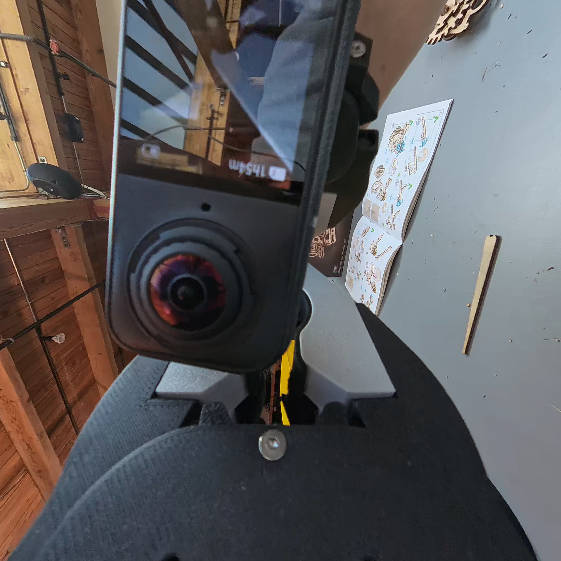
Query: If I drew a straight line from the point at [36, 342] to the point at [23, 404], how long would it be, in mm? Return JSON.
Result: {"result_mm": 705}
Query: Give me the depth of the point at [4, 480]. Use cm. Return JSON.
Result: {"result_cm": 245.5}
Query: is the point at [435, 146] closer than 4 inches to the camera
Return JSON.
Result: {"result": false}
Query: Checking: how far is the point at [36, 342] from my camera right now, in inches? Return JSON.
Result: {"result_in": 107.0}
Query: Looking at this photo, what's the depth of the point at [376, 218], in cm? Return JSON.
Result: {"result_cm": 37.3}
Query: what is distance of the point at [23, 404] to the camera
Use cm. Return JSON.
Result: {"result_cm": 231.1}
